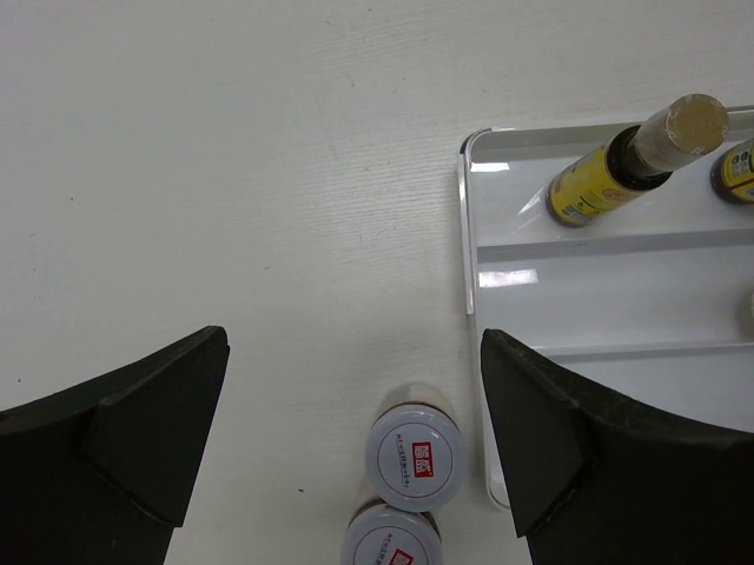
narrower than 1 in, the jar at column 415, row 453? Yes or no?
no
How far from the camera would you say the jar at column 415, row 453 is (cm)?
The jar at column 415, row 453 sits about 27.3 cm away.
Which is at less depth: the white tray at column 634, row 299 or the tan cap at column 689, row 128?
the tan cap
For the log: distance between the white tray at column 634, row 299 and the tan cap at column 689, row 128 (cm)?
I'd say 17.6 cm.
